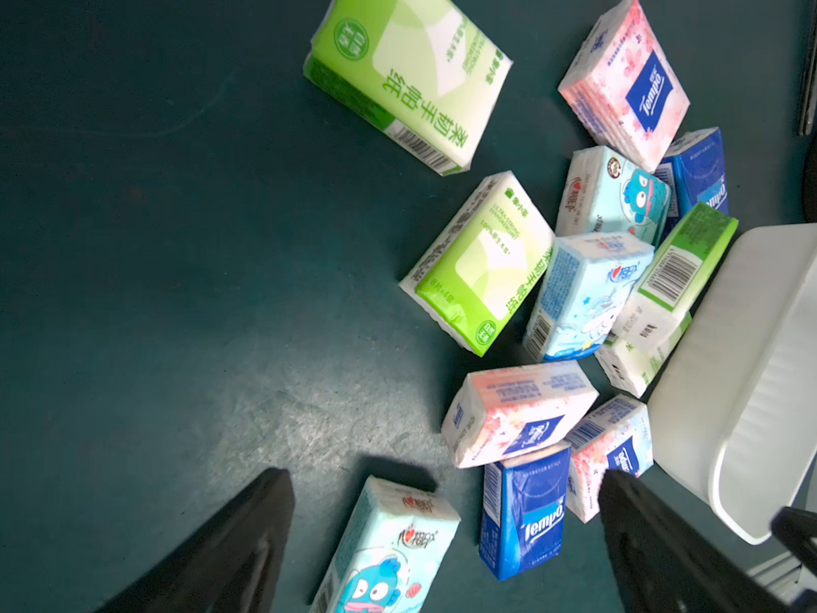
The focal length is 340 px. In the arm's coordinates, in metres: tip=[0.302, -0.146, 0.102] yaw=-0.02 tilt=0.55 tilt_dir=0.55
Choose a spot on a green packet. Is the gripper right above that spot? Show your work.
Green packet: at (408, 79)
Where the gripper would land: (366, 375)
Gap right in the image: about 0.015 m
Gap up in the image: about 0.121 m
Image right, in the arm's axes = (cos(yaw), sin(yaw)) = (cos(-0.02), sin(-0.02)) = (1.000, -0.020)
Image up, in the arm's axes = (-sin(yaw), cos(yaw)) = (0.020, 1.000)
Move = gap right * image right + gap up * image up = 0.015 * (1.000, -0.020) + 0.121 * (0.020, 1.000) = (0.017, 0.121) m
Target = tip + move = (0.302, -0.146) + (0.017, 0.121) = (0.319, -0.025) m
Distance to move = sqrt(0.017^2 + 0.121^2) = 0.122 m
Lined up (within 0.02 m)? 0.122 >= 0.02, so no
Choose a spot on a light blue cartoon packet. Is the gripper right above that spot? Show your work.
Light blue cartoon packet: at (386, 547)
Where the gripper would land: (366, 375)
Gap right in the image: about -0.001 m
Gap up in the image: about -0.074 m
Image right, in the arm's axes = (cos(yaw), sin(yaw)) = (cos(-0.02), sin(-0.02)) = (1.000, -0.020)
Image up, in the arm's axes = (-sin(yaw), cos(yaw)) = (0.020, 1.000)
Move = gap right * image right + gap up * image up = -0.001 * (1.000, -0.020) + (-0.074) * (0.020, 1.000) = (-0.002, -0.074) m
Target = tip + move = (0.302, -0.146) + (-0.002, -0.074) = (0.300, -0.220) m
Distance to move = sqrt((-0.002)^2 + (-0.074)^2) = 0.074 m
Lined up (within 0.02 m)? 0.074 >= 0.02, so no
